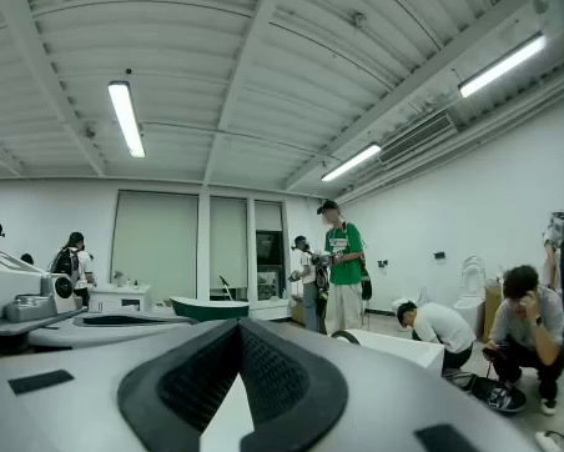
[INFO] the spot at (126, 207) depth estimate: 2.75 metres
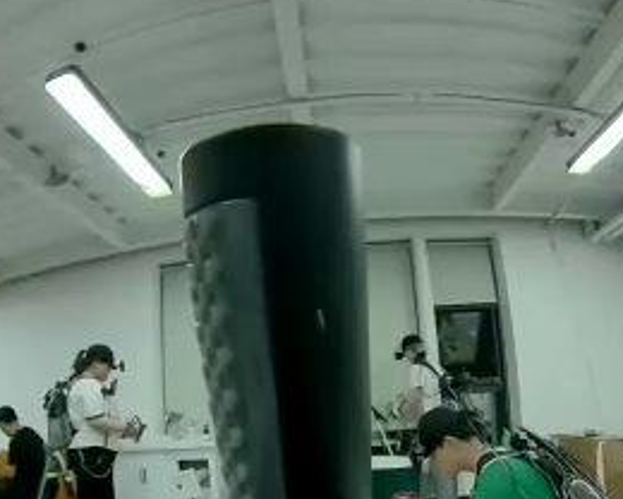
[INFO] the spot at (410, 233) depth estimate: 3.70 metres
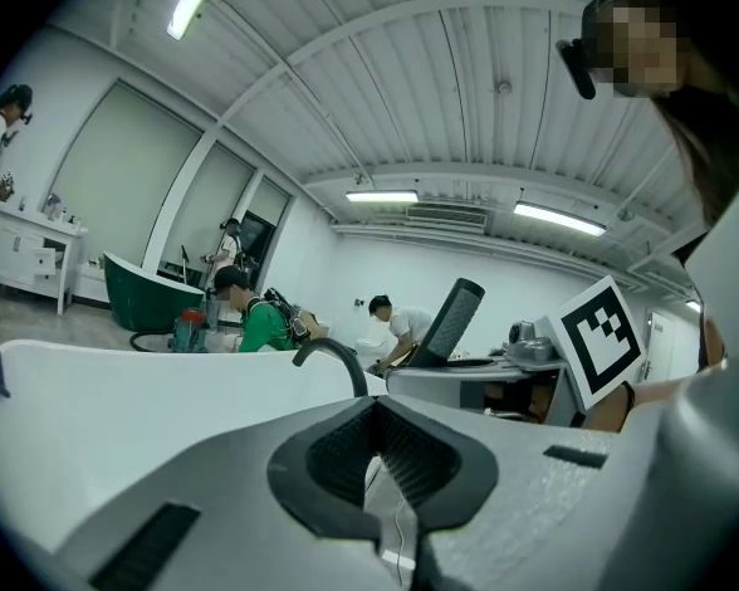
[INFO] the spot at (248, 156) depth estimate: 2.35 metres
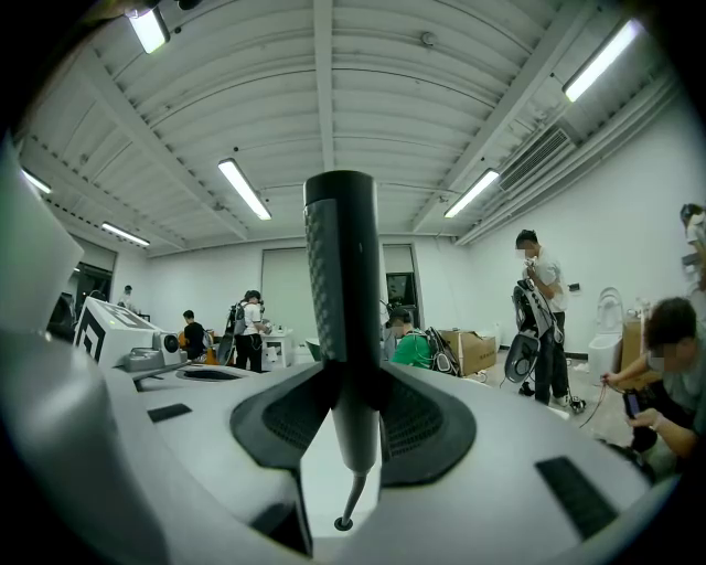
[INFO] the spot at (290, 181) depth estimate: 2.10 metres
